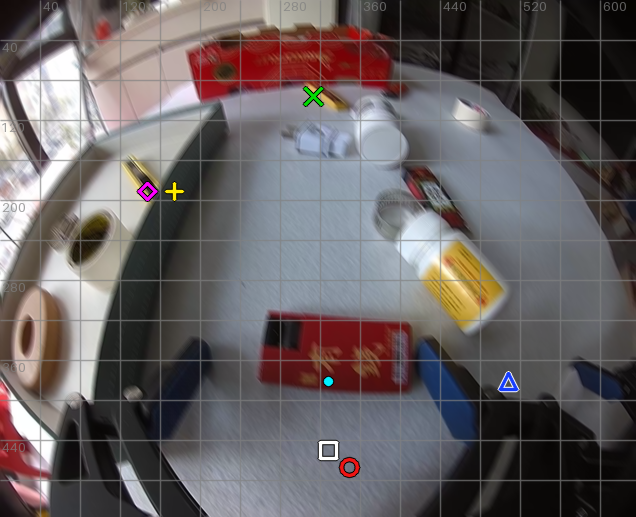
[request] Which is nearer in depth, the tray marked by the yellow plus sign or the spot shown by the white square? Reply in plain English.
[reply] In the depth comparison of the tray marked by the yellow plus sign and the spot shown by the white square, the closer one is the spot shown by the white square.
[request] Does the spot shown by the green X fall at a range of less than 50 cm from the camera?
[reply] Yes
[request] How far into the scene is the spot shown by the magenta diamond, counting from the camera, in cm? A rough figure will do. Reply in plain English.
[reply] The camera is separated from the spot shown by the magenta diamond by 15 cm.
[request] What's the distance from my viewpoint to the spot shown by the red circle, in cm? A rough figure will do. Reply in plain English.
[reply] The camera is separated from the spot shown by the red circle by 8 cm.
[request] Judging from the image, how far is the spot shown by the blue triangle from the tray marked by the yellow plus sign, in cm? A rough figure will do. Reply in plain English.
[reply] The vector from the spot shown by the blue triangle to the tray marked by the yellow plus sign has a length of 24 cm.
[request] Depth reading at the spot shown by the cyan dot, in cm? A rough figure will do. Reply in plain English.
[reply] The depth of the spot shown by the cyan dot is 10 cm.
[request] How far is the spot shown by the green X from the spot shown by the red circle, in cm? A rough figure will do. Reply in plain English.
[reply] The actual distance between the spot shown by the green X and the spot shown by the red circle is close to 36 cm.
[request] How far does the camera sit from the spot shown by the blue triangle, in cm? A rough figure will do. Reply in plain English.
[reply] The distance from the camera to the spot shown by the blue triangle comes out to 10 cm.
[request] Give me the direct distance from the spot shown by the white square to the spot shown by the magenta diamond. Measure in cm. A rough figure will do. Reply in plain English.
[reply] Between the spot shown by the white square and the spot shown by the magenta diamond, the distance is 21 cm.
